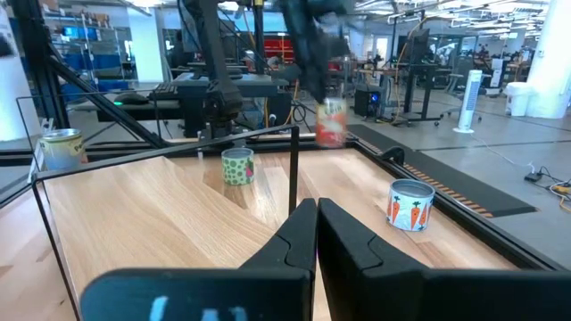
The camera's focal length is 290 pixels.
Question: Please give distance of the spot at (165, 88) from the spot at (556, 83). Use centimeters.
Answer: 554 centimeters

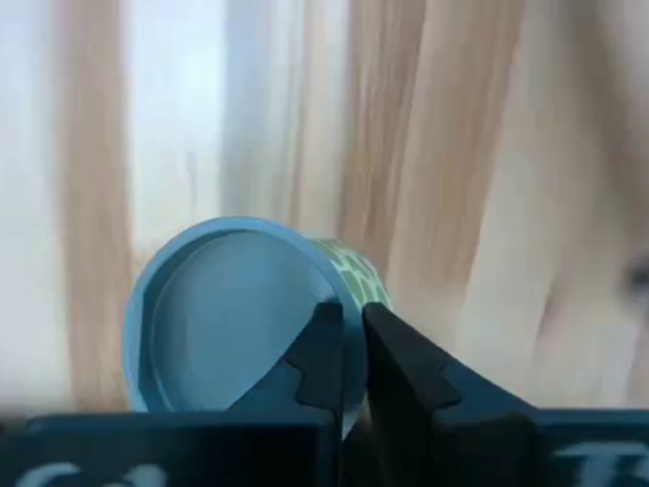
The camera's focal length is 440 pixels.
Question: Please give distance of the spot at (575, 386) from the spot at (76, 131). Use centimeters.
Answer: 32 centimeters

